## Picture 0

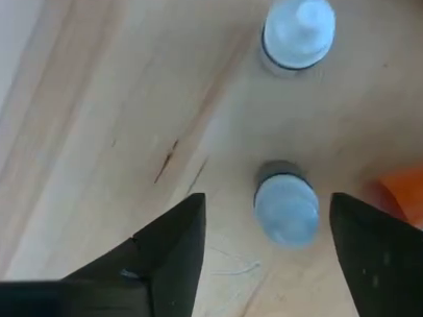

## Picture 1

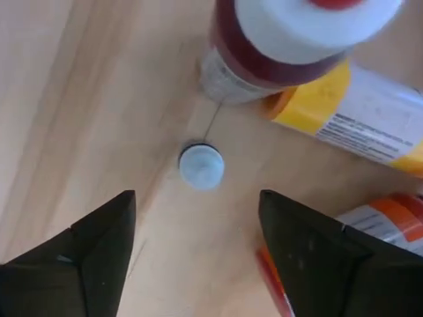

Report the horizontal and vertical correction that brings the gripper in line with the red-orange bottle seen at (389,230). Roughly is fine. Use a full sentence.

The in-plane displacement between the gripper axis and the red-orange bottle seen at (389,230) amounts to 0.08 metres to the right and 0.01 metres down.

